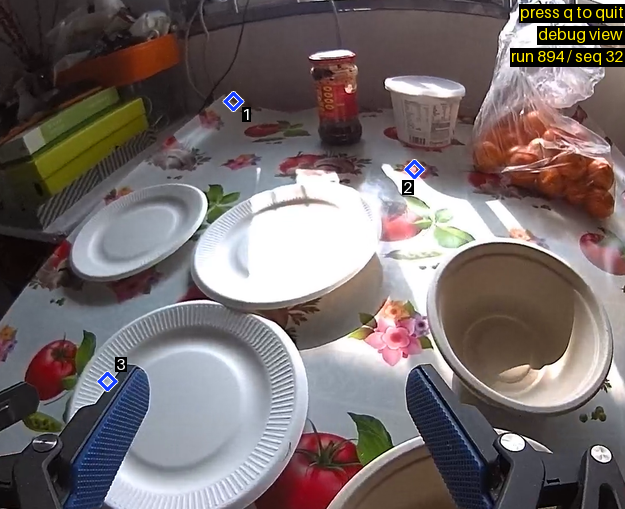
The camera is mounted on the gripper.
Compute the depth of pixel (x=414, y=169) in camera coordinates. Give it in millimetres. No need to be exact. 426 millimetres
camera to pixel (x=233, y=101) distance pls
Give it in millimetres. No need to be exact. 654 millimetres
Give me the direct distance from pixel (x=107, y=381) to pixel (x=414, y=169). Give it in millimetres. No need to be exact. 406 millimetres
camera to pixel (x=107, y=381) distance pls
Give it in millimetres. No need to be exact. 219 millimetres
